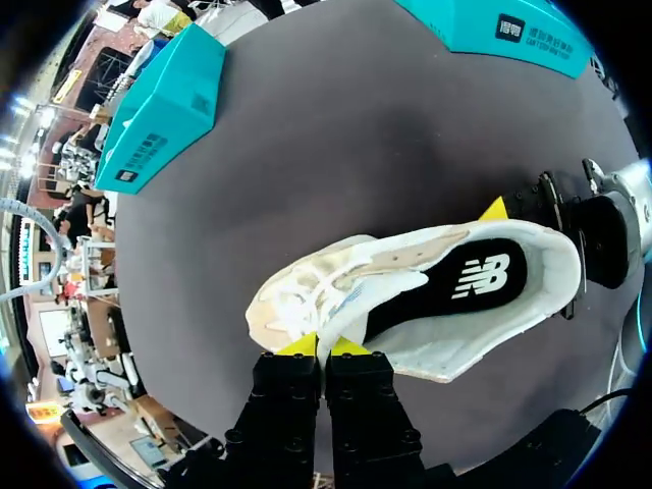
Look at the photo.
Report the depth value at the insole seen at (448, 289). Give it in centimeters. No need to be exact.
16 cm.

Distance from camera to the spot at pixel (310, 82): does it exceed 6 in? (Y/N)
Y.

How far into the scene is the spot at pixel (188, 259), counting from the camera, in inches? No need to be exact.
The depth is 12 in.

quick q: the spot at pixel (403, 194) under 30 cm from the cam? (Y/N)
Y.

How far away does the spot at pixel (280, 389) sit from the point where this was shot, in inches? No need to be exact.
It's about 3 in away.

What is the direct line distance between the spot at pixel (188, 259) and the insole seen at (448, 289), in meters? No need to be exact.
Straight line: 0.36 m.

